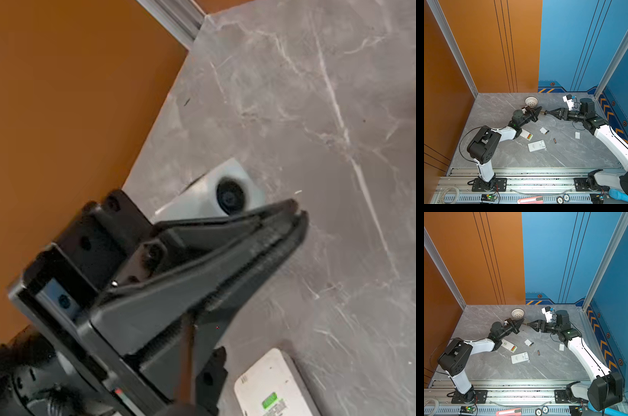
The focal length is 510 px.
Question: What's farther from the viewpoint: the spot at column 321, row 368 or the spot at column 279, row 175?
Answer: spot at column 279, row 175

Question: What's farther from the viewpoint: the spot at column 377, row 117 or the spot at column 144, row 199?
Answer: spot at column 144, row 199

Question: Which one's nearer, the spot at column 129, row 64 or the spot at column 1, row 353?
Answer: spot at column 1, row 353

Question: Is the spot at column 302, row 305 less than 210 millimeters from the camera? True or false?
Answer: False.

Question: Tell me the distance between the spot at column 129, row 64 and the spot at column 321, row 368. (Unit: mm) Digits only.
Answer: 568

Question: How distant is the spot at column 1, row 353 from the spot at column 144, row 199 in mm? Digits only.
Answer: 517

